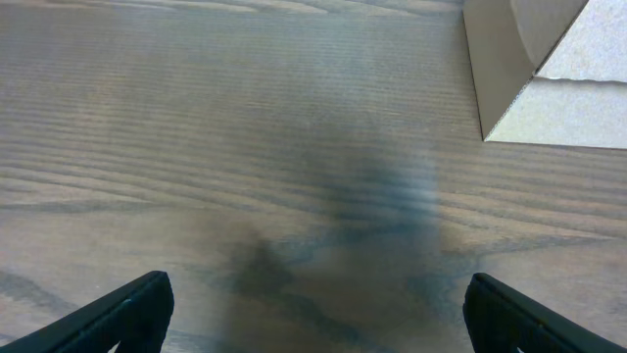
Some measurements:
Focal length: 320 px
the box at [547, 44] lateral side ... Right
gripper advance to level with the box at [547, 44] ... 8.0cm
